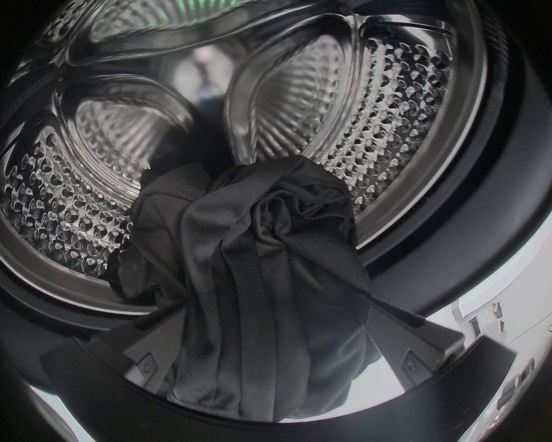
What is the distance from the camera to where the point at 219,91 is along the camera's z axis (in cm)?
13.6

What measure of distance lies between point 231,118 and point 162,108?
9.6 centimetres

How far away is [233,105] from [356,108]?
220mm

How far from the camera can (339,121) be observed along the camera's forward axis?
0.808ft

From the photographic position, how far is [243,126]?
0.189m

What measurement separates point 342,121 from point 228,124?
0.710 feet

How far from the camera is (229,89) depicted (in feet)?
0.450

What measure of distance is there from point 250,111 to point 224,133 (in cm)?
4.6

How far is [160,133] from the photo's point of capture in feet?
0.540

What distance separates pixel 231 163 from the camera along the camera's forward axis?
0.743 ft

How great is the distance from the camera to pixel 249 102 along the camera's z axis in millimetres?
165

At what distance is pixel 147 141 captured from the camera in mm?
168

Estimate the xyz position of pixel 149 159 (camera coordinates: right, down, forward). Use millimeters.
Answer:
(-208, -101, 192)

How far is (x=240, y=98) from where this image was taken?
153mm

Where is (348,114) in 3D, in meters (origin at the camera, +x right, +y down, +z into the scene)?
(0.141, -0.205, 0.231)

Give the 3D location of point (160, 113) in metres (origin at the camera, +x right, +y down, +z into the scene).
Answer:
(-0.151, -0.142, 0.140)
